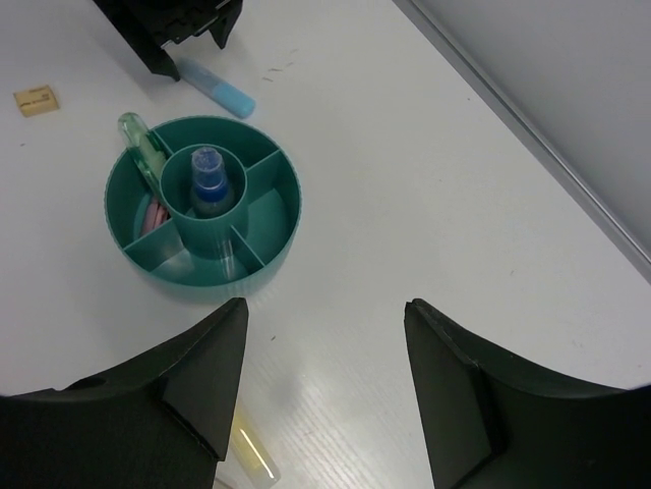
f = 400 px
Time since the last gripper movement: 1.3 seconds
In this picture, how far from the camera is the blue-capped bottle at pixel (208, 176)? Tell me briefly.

Roughly 25.4 cm.

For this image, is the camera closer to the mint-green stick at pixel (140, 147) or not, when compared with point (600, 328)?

Yes

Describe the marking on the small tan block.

Dark printed marks

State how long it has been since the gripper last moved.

It has been 1.3 seconds since the gripper last moved.

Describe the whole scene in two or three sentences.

A round teal organizer with divided compartments sits on a white surface, holding a small bottle, a green pen-like tube and something pink. A blue tube, a yellow tube and a small tan block lie around it. Black gripper fingers reach in from the bottom corners, and another dark gripper-like part shows at the top left.

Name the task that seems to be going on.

Sorting small items into an organizer

